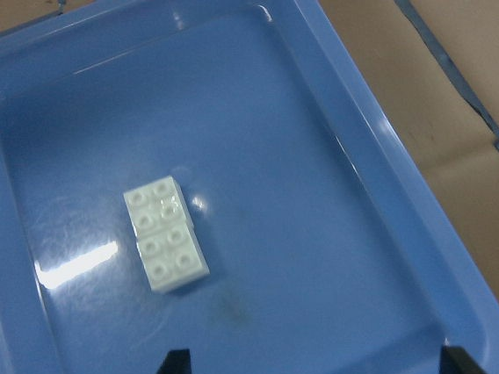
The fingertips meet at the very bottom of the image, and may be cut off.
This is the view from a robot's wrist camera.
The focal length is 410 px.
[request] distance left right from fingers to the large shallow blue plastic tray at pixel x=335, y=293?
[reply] Right 20 millimeters.
